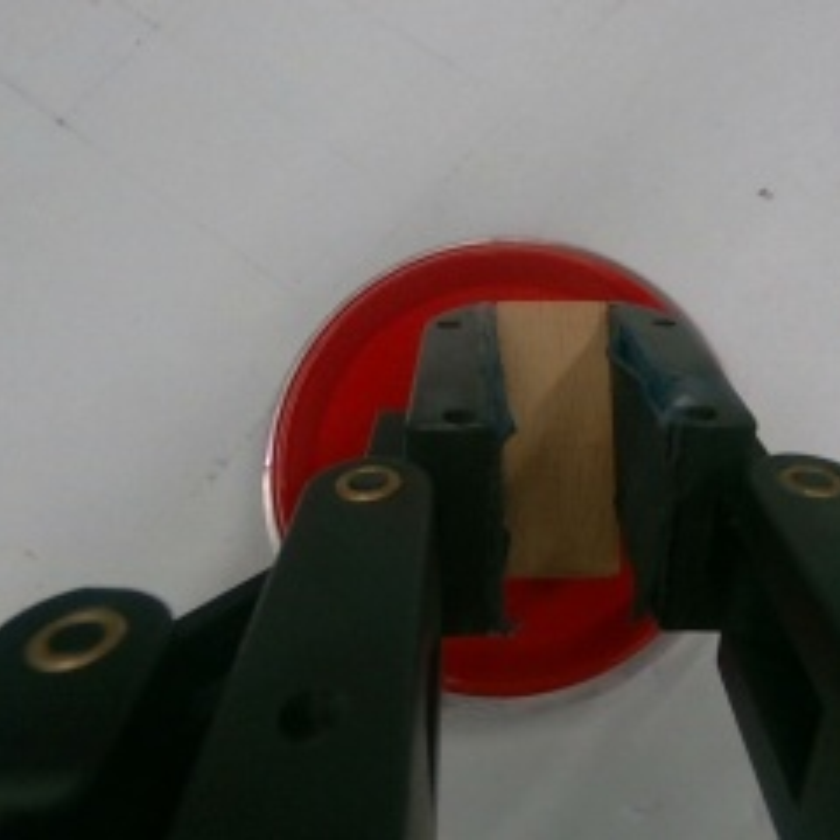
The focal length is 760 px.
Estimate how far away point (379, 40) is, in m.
0.164
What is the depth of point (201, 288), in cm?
15.3
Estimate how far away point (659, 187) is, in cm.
15.0
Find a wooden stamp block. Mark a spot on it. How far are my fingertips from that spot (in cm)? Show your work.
Where the fingertips would meet: at (545, 387), depth ≈ 10.8 cm
Wooden stamp block: at (561, 439), depth ≈ 10.1 cm
Ahead = object depth − fingertip depth = 10.1 − 10.8 = -0.7 cm
Right of the fingertips ≈ 0.2 cm
Down from the fingertips ≈ 0.7 cm
Total distance = √(ahead² + right² + down²) = √((-0.7)² + 0.2² + 0.7²) = 1.0 cm
